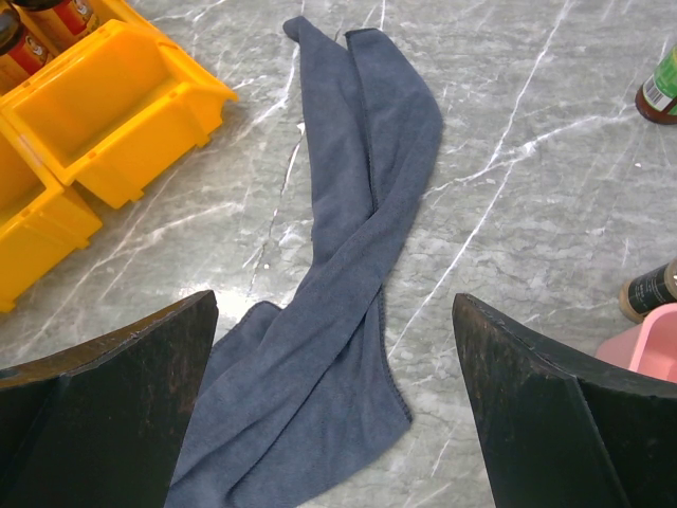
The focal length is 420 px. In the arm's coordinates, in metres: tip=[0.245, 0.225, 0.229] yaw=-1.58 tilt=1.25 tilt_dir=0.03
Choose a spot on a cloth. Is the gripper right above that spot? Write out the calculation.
Cloth: pixel (299, 406)
Spot straight below the gripper: (371, 364)
Error right in the image ≈ -0.058 m
Error up in the image ≈ -0.033 m
Image right, in the arm's axes = (cos(yaw), sin(yaw)) = (cos(-1.58), sin(-1.58)) = (-0.009, -1.000)
Image up, in the arm's axes = (-sin(yaw), cos(yaw)) = (1.000, -0.009)
Move = error right × image right + error up × image up = -0.058 × (-0.009, -1.000) + (-0.033) × (1.000, -0.009) = (-0.032, 0.058) m
Goal = tip + move = (0.245, 0.225) + (-0.032, 0.058) = (0.213, 0.283) m
Distance to move = √((-0.032)² + 0.058²) = 0.066 m
Lined up (within 0.02 m)? 0.066 ≥ 0.02, so no
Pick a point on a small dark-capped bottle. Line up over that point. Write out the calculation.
Small dark-capped bottle: pixel (652, 290)
Spot straight below the gripper: (371, 364)
Error right in the image ≈ 0.213 m
Error up in the image ≈ 0.050 m
Image right, in the arm's axes = (cos(yaw), sin(yaw)) = (cos(-1.58), sin(-1.58)) = (-0.009, -1.000)
Image up, in the arm's axes = (-sin(yaw), cos(yaw)) = (1.000, -0.009)
Move = error right × image right + error up × image up = 0.213 × (-0.009, -1.000) + 0.050 × (1.000, -0.009) = (0.048, -0.213) m
Goal = tip + move = (0.245, 0.225) + (0.048, -0.213) = (0.293, 0.012) m
Distance to move = √(0.048² + (-0.213)²) = 0.218 m
Lined up before the move (within 0.02 m)? 0.218 ≥ 0.02, so no
